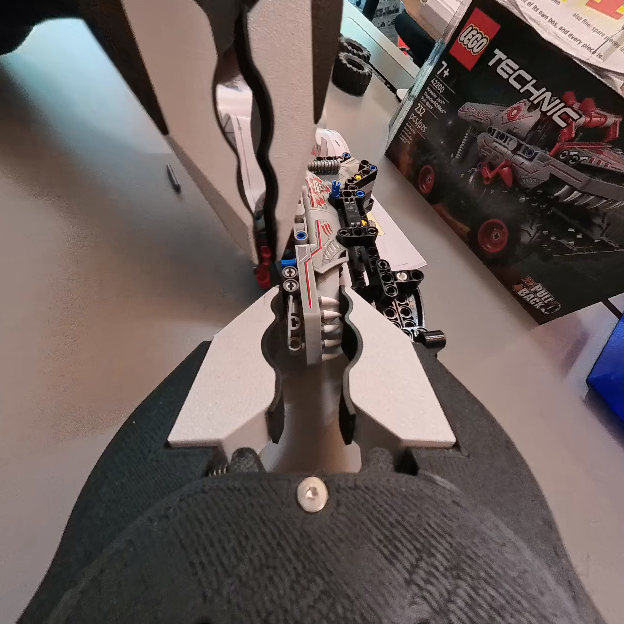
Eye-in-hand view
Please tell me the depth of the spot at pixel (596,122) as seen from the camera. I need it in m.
About 0.191 metres.
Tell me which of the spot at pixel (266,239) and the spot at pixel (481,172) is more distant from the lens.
The spot at pixel (481,172).
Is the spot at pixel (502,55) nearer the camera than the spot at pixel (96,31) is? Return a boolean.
False
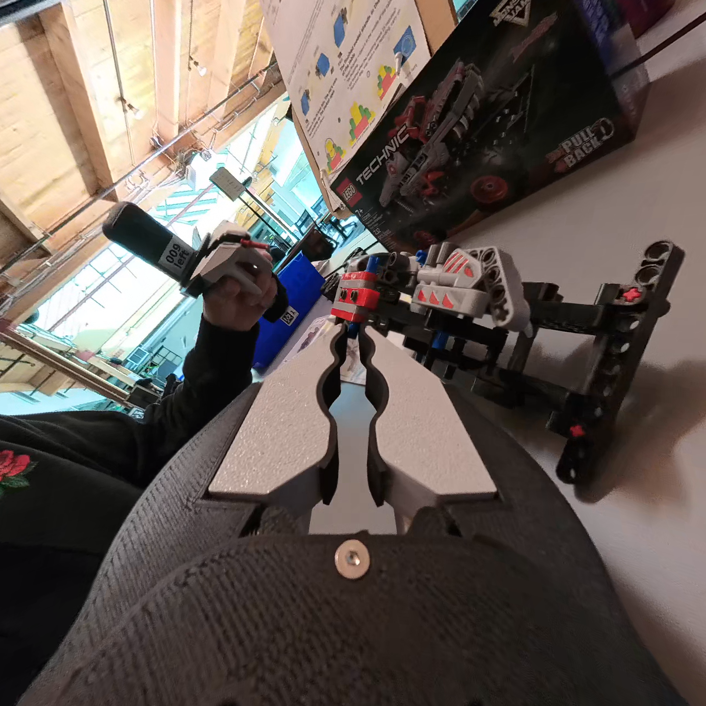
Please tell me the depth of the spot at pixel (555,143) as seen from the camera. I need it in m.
About 0.237 metres.
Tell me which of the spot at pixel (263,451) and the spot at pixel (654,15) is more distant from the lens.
The spot at pixel (654,15).
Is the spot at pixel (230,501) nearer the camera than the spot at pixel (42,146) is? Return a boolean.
True
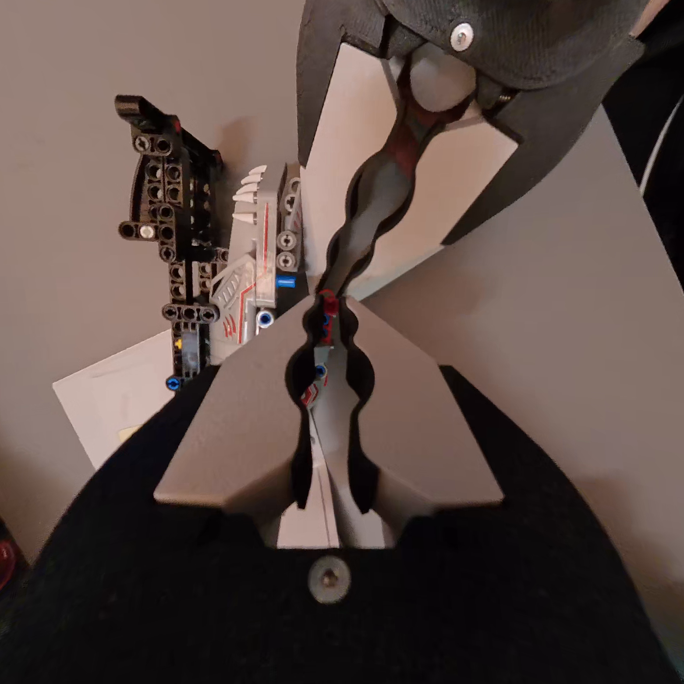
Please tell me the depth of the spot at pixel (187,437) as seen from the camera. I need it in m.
About 0.075 metres.
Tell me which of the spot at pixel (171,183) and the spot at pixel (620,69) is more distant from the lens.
The spot at pixel (171,183).
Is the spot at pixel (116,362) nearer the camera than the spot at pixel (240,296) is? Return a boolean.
False
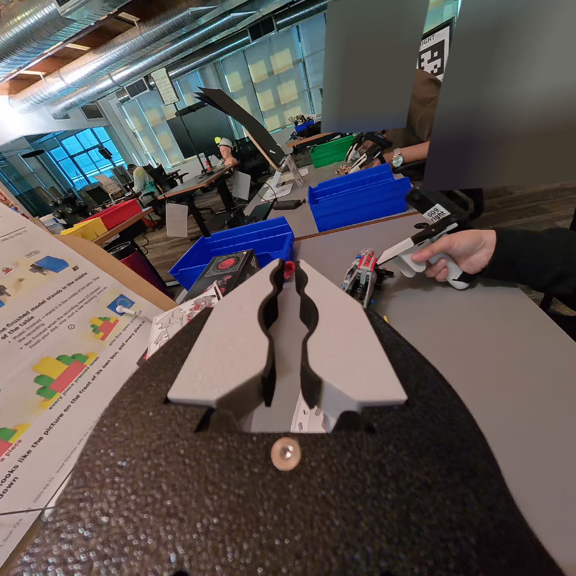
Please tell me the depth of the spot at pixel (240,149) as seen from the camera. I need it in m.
About 4.276 metres.
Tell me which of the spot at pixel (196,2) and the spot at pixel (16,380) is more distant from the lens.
The spot at pixel (196,2).
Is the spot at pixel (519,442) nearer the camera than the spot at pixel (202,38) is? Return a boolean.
True
